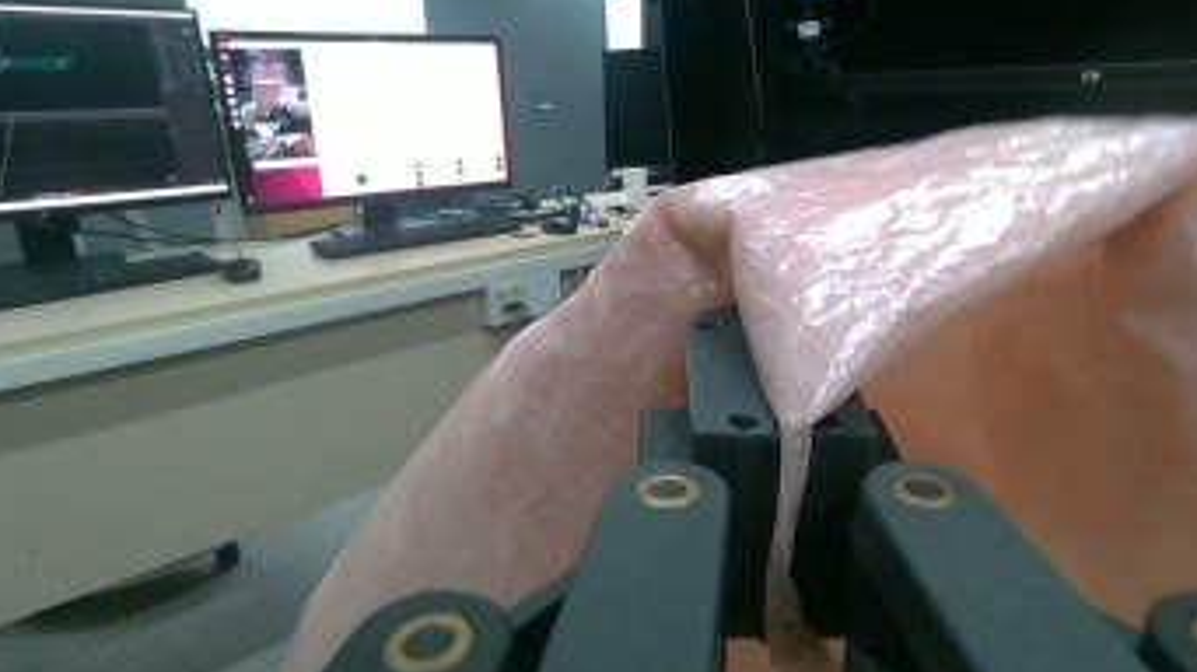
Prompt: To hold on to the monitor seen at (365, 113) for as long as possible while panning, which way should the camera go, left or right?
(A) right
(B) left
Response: B

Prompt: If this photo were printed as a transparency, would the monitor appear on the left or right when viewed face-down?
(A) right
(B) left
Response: A

